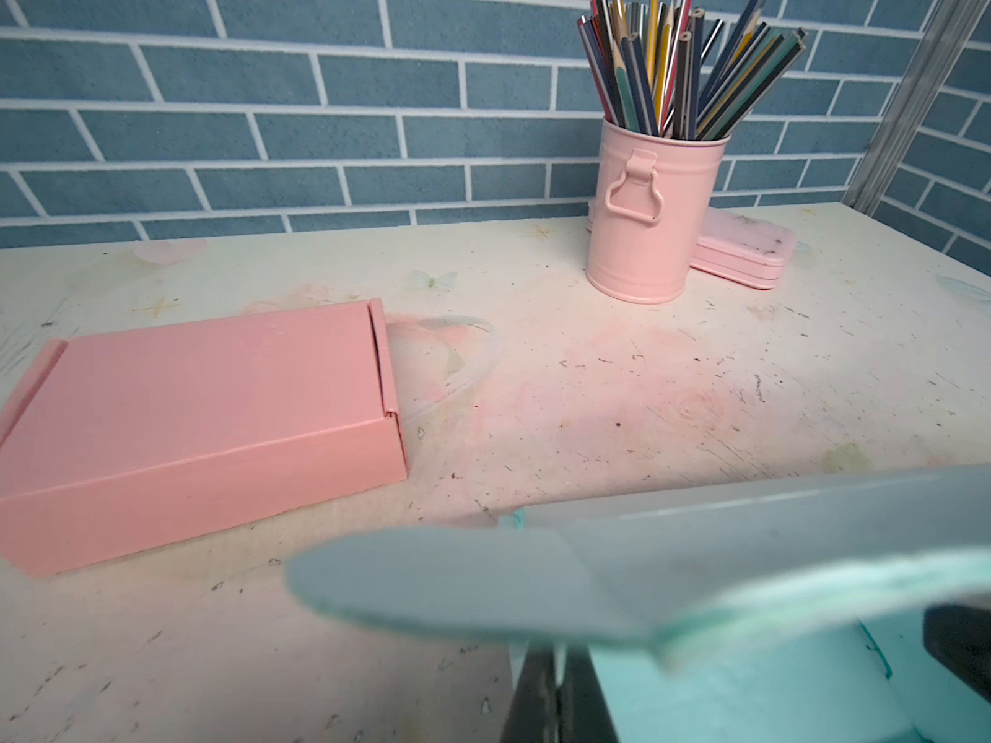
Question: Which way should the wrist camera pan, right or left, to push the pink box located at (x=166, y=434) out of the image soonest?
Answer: right

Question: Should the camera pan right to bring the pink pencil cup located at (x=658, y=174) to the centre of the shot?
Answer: yes

